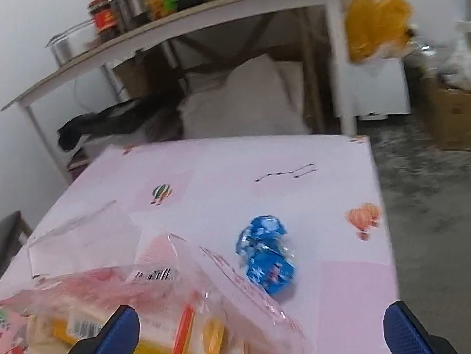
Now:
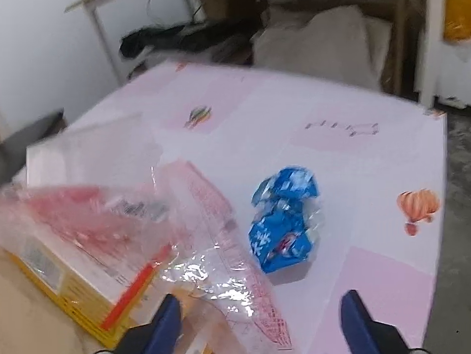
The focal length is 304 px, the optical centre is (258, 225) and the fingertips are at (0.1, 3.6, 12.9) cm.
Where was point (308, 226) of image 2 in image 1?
[286, 256]
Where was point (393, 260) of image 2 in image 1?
[357, 262]
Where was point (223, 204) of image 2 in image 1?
[220, 257]
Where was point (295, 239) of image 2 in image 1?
[280, 268]
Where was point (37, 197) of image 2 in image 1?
[69, 283]
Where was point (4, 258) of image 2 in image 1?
[47, 343]
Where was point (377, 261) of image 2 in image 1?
[345, 267]
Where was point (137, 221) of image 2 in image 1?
[163, 283]
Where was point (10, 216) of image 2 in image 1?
[52, 302]
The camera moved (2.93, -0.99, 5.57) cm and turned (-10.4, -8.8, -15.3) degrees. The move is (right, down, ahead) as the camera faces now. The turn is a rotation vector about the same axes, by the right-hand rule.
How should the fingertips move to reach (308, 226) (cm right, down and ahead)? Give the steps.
Same point in image 1: (286, 256)
Lens distortion: small
Corrected for the turn = (286, 256) rotated by (10.4, 8.8, 15.3) degrees = (331, 214)
Disparity in x = 331 - 308 = 23 px
Pixels from centre = 331 - 258 = 73 px
Depth = (focal length × move right - pixels from centre × move ahead) / disparity = (304 × 2.93 - 73 × 5.57) / 23 = (890.72 - 406.61) / 23 = 484.11 / 23 = 21.0 cm
Right of the camera = (x - centre x) × depth / focal length = (308 - 258) × 21.0 / 304 = 3.5 cm
Down from the camera = (y - centre y) × depth / focal length = (226 - 225) × 21.0 / 304 = 0.1 cm
From the fingertips = (right, down, depth) - fingertips = (3.5, 0.1, 21.0) - (0.1, 3.6, 12.9) = (3.4, -3.5, 8.1) cm
Would closing now pinch that exact spot? no
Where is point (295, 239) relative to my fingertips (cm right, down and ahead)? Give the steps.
Same point in image 1: (280, 268)
Lens distortion: small
Corrected for the turn = (280, 268) rotated by (10.4, 8.8, 15.3) degrees = (322, 224)
Disparity in x = 322 - 295 = 27 px
Pixels from centre = 322 - 258 = 64 px
Depth = (focal length × move right - pixels from centre × move ahead) / disparity = (304 × 2.93 - 64 × 5.57) / 27 = (890.72 - 356.48) / 27 = 534.24 / 27 = 19.8 cm
Right of the camera = (x - centre x) × depth / focal length = (295 - 258) × 19.8 / 304 = 2.4 cm
Down from the camera = (y - centre y) × depth / focal length = (239 - 225) × 19.8 / 304 = 0.9 cm
From the fingertips = (right, down, depth) - fingertips = (2.4, 0.9, 19.8) - (0.1, 3.6, 12.9) = (2.3, -2.7, 6.9) cm
Would closing now pinch that exact spot? no
